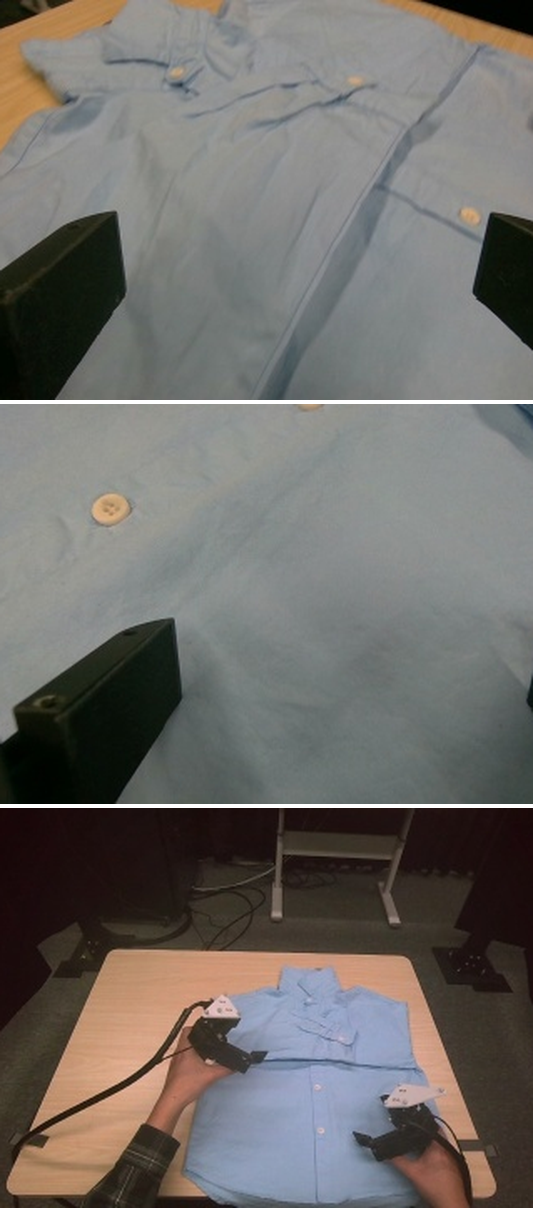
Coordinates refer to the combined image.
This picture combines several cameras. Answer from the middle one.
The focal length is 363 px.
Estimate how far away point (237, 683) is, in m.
0.094
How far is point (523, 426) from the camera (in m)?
0.138
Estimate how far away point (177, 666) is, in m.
0.081
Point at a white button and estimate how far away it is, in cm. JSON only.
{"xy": [110, 509], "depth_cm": 12.0}
